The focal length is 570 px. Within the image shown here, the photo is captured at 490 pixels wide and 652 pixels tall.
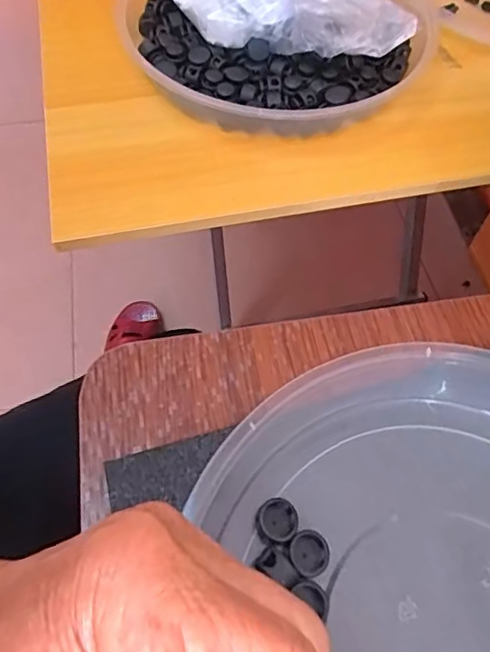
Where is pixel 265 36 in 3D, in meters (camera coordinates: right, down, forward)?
(0.014, -0.206, 0.374)

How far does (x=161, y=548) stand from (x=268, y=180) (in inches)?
10.64

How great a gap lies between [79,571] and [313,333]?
0.21 meters

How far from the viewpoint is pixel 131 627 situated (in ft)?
0.42

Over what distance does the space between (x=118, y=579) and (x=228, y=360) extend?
0.18m

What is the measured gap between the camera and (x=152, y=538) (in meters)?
0.14

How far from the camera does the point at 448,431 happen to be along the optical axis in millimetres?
290

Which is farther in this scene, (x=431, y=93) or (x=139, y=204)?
(x=431, y=93)

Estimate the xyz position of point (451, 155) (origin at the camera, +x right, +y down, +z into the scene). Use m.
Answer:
(0.142, -0.120, 0.382)

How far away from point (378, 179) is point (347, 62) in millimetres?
99

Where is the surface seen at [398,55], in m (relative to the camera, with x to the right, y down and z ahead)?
(0.114, -0.203, 0.400)

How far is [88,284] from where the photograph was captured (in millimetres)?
975

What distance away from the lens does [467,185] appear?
0.38 metres

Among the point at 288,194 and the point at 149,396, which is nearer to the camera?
the point at 149,396

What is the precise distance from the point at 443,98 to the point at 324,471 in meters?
0.30

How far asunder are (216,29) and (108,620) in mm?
374

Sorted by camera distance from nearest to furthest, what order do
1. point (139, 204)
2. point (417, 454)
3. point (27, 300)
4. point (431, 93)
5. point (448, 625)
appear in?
point (448, 625), point (417, 454), point (139, 204), point (431, 93), point (27, 300)

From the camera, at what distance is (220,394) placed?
30.1 cm

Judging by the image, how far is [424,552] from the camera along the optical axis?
26.6 centimetres

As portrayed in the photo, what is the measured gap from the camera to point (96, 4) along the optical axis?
0.44m

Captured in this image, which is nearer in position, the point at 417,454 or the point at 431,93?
the point at 417,454

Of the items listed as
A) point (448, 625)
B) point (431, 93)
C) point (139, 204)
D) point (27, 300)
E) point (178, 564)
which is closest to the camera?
point (178, 564)

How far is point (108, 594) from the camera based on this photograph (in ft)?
0.43
